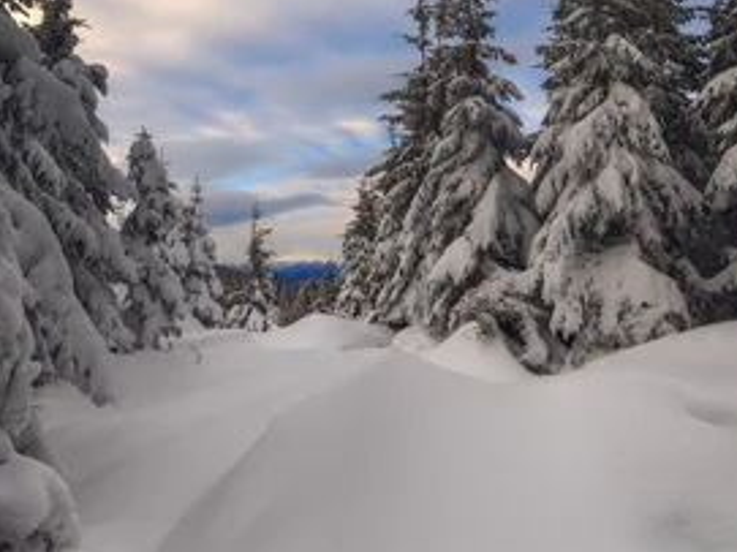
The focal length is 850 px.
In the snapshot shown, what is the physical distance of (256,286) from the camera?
4828cm

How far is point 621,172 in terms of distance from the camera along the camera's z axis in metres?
16.1

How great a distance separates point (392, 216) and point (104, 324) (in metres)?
15.5

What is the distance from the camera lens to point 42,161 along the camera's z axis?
12.5 meters

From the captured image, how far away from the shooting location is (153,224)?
26.4 metres

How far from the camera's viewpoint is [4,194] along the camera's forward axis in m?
9.25

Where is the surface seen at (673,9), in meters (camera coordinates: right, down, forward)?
(8.60, -7.48, 23.66)

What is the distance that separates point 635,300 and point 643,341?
0.81 meters

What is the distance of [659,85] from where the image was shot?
65.3ft

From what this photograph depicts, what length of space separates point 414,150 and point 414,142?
0.25 m

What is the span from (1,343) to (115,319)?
776cm

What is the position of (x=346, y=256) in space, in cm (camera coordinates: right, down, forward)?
(-98, -91, 4190)

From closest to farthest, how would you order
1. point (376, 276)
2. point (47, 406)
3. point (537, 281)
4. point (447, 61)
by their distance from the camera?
point (47, 406) < point (537, 281) < point (447, 61) < point (376, 276)

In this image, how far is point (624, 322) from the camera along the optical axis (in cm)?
1581

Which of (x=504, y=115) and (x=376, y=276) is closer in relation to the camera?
(x=504, y=115)

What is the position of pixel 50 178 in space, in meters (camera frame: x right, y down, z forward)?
(-4.57, -1.40, 12.65)

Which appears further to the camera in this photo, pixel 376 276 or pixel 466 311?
pixel 376 276

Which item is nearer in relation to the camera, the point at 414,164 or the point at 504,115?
the point at 504,115

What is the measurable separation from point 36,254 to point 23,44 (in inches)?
109

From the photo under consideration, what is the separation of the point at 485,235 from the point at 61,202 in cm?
901

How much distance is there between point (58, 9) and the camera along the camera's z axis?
19.3 m

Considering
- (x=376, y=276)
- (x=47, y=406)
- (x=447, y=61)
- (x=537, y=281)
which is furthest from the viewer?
(x=376, y=276)

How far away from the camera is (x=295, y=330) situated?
26.8 metres
